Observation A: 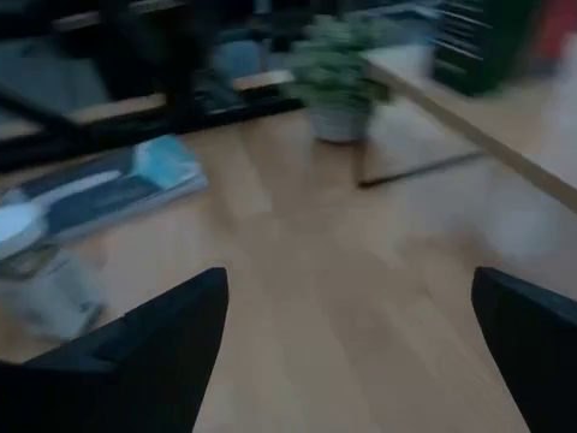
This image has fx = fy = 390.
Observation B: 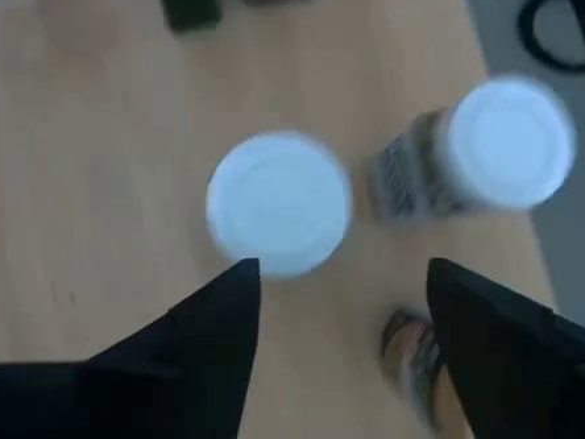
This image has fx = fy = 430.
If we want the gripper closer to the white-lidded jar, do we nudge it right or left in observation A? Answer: left
